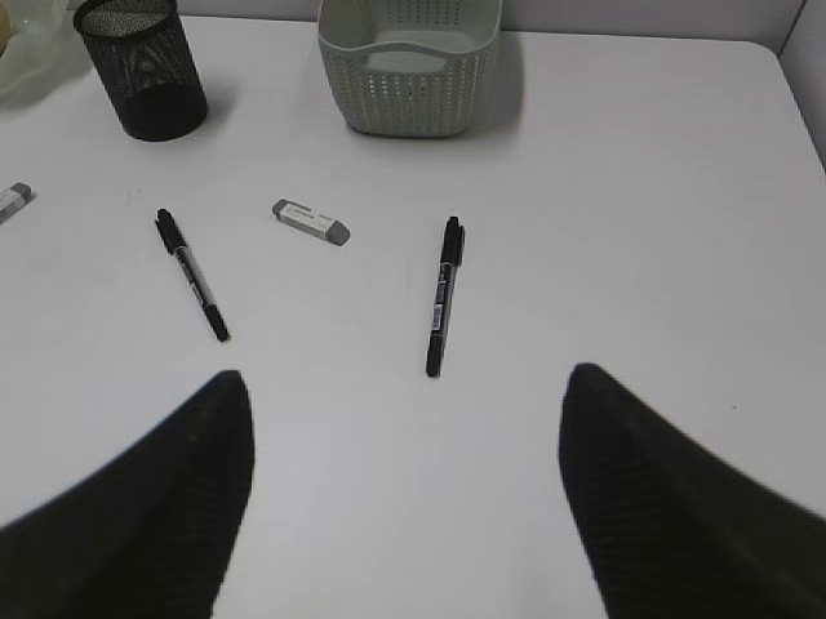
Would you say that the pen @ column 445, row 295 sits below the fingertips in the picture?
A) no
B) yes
A

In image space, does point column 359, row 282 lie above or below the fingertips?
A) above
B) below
A

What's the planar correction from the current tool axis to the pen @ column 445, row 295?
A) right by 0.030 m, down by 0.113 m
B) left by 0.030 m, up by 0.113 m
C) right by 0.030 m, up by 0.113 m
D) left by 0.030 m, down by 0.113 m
A

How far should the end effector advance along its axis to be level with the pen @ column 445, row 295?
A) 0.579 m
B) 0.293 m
B

